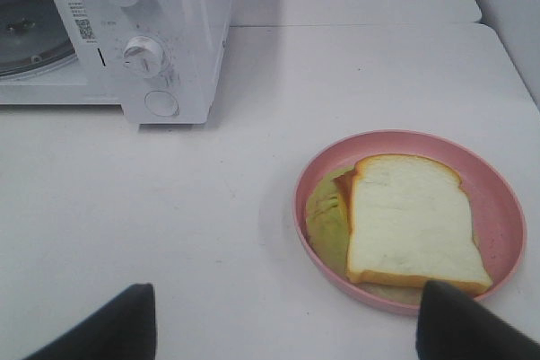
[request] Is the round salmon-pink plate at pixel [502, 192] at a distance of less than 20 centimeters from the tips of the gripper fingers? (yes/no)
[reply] no
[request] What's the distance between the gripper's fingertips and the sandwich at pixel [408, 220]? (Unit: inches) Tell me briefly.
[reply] The gap between the jaw tips and the sandwich at pixel [408, 220] is about 11.0 inches.
